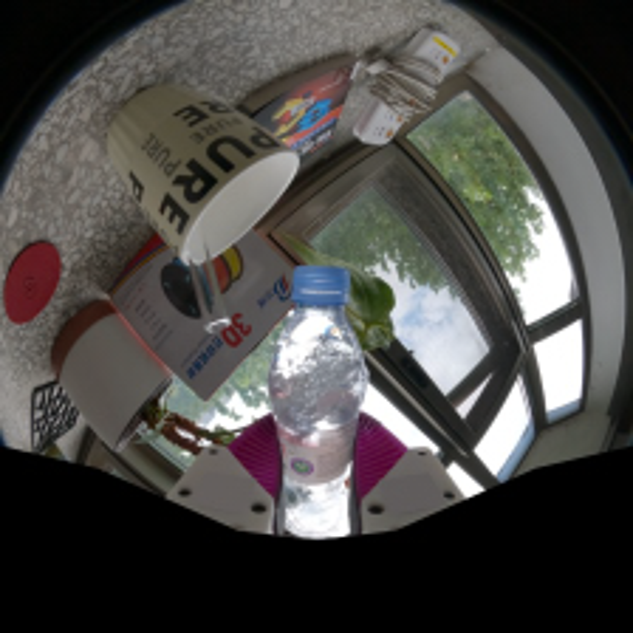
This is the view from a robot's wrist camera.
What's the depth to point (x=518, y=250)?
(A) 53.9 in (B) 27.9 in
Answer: B
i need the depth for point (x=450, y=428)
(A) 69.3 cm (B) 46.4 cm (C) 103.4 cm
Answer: A
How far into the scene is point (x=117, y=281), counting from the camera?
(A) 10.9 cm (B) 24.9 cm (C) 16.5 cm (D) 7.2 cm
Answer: B
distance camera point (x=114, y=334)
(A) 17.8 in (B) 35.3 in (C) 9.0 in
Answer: C
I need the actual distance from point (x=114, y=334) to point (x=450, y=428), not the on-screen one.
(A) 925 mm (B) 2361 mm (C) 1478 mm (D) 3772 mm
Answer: A
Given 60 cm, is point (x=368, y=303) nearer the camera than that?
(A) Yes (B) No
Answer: A
